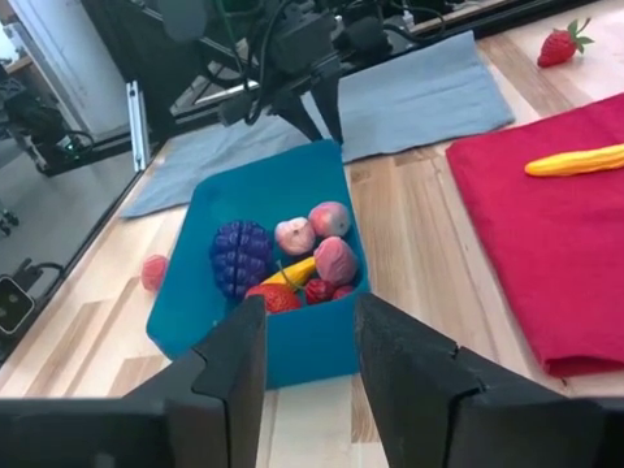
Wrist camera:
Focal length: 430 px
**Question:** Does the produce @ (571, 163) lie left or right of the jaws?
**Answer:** With the gripper as reference, the produce @ (571, 163) sits to the right.

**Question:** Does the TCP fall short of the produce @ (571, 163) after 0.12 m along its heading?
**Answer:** yes

